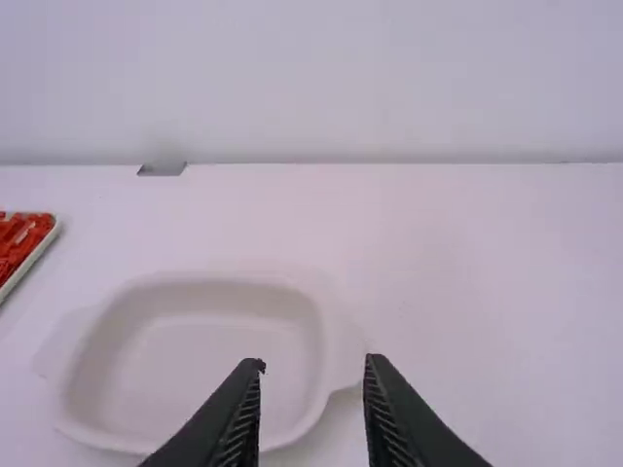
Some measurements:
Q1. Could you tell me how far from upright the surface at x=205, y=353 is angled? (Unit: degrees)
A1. 89

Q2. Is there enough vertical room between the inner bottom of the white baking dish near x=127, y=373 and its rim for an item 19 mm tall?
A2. Yep.

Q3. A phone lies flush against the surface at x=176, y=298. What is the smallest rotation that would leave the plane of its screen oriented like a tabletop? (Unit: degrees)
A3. 71

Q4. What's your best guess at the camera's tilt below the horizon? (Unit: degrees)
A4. 40

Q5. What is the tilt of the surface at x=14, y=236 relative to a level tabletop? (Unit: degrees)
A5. 3

